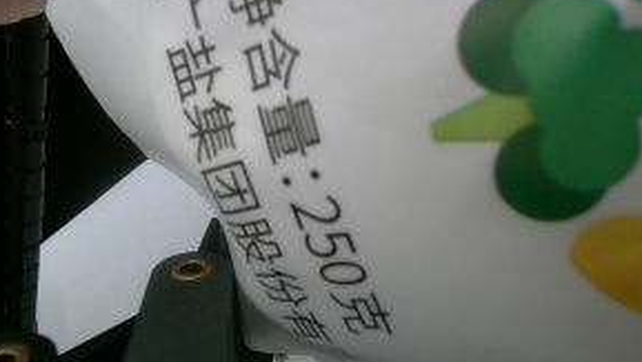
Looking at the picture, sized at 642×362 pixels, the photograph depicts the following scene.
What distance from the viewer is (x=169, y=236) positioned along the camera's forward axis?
30.9 cm

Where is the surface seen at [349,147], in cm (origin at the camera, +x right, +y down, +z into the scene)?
(0.3, -0.4, 5.4)

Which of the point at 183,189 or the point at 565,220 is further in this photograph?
the point at 183,189

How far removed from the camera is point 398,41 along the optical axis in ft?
0.160

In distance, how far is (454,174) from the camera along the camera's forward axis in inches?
1.99

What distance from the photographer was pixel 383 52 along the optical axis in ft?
0.163

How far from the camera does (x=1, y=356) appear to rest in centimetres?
6.6

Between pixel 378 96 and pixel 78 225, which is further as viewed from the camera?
pixel 78 225

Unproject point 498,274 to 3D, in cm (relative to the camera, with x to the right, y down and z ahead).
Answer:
(1.9, 1.0, 5.3)

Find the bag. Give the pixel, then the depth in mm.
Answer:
(465, 123), 49 mm

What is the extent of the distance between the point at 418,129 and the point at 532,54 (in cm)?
1.3

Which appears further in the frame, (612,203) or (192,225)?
(192,225)

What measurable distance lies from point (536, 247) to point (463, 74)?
0.020 metres

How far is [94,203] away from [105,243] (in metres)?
0.070

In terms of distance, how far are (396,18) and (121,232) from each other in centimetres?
33.5

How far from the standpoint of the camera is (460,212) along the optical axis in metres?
0.052

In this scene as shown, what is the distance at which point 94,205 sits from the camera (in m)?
0.396

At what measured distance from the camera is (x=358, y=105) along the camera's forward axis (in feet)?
0.171
